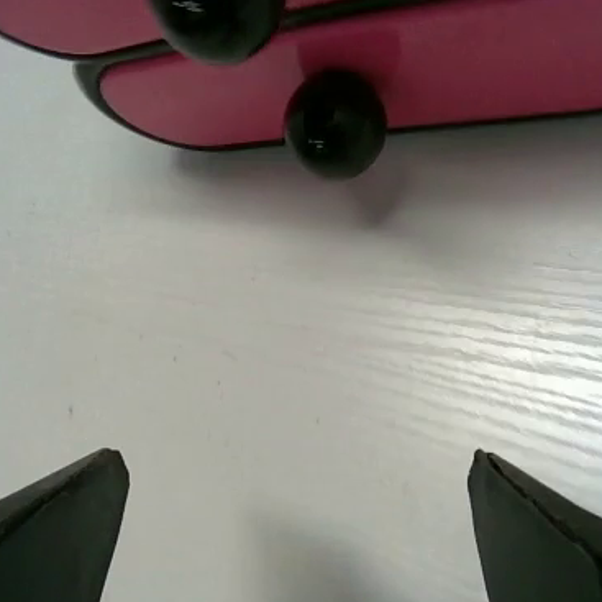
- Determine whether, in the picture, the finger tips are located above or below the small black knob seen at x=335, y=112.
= Below
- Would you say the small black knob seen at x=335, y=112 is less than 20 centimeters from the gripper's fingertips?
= Yes
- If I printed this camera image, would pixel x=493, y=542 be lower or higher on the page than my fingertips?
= Lower
